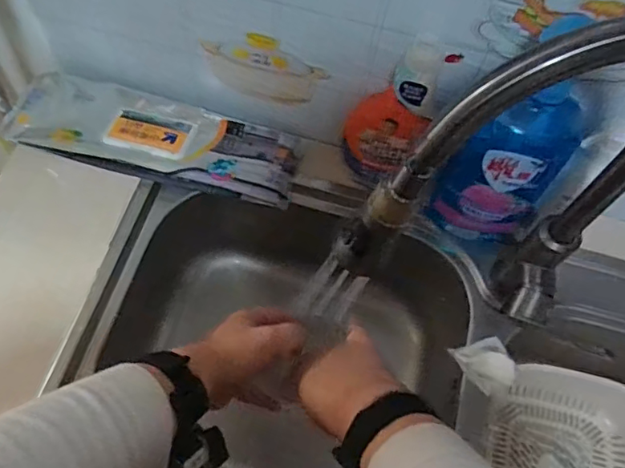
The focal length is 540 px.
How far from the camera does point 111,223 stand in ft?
2.141

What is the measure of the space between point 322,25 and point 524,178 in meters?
0.242

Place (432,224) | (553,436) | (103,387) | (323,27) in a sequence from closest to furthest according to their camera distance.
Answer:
1. (103,387)
2. (323,27)
3. (432,224)
4. (553,436)

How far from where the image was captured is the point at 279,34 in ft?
1.795

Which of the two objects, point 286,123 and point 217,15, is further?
point 286,123

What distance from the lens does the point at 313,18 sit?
1.710 feet

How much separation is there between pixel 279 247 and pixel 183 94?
239 mm

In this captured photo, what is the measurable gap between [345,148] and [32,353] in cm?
43.8

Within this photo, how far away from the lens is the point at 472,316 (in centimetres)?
61.1

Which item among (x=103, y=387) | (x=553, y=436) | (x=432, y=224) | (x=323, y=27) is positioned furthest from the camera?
(x=553, y=436)

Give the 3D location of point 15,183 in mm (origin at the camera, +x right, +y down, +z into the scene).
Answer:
(-358, -61, 629)

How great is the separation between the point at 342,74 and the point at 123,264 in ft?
1.051

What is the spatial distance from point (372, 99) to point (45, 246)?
0.423 meters

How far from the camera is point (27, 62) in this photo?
668 millimetres

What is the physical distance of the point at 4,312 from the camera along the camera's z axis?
0.610m

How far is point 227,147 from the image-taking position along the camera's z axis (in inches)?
25.31

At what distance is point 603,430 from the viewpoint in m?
0.726

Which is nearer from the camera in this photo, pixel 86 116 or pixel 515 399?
pixel 86 116

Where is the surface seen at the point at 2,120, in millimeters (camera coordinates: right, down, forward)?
(-383, -140, 642)

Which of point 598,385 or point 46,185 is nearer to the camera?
point 46,185

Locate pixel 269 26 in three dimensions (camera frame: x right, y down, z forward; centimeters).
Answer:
(-4.4, -20.9, 54.0)

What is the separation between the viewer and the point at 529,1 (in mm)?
446

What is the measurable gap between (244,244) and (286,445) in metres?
0.292
